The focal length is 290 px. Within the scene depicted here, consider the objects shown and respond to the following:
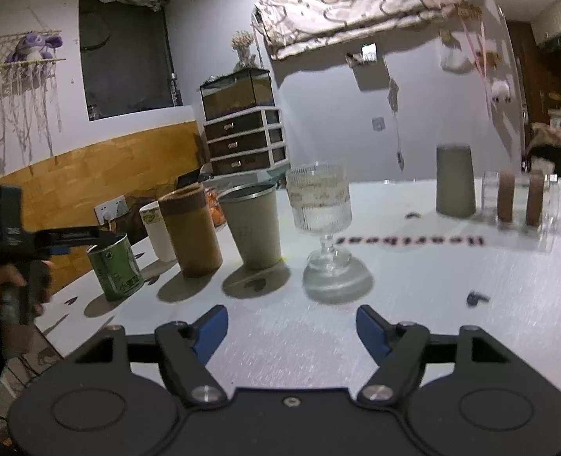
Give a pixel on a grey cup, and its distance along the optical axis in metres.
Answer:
(455, 179), 0.402 metres

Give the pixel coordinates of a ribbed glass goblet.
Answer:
[322, 232]

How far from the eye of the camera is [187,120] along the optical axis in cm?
156.6

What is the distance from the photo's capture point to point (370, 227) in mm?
448

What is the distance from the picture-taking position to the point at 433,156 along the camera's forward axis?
1.118 metres

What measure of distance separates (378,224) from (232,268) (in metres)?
0.240

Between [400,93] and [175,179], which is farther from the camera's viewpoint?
[175,179]

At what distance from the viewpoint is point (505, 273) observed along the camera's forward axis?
24.6 centimetres

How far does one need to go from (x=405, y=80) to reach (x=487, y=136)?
423mm

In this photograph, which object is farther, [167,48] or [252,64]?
[167,48]

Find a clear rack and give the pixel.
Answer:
(520, 201)

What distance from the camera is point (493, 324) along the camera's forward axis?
0.622ft

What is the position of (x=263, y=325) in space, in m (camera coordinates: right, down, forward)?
(-0.017, 0.095, 0.274)

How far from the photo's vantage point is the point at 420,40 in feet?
3.079

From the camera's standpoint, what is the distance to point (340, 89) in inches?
47.14

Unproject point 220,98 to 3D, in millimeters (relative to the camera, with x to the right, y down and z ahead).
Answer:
(-292, -625, 1294)

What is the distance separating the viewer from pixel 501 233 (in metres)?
0.325

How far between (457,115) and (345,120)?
0.510 metres

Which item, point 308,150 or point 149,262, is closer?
point 149,262

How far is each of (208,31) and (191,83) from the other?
329mm
